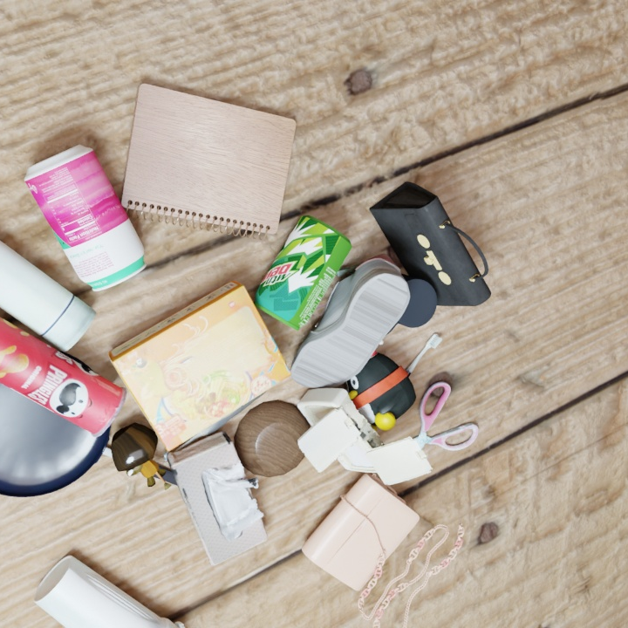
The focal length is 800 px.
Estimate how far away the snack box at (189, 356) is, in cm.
107.5
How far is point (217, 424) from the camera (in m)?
1.117
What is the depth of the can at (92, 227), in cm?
98.6
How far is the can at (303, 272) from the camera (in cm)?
110.4
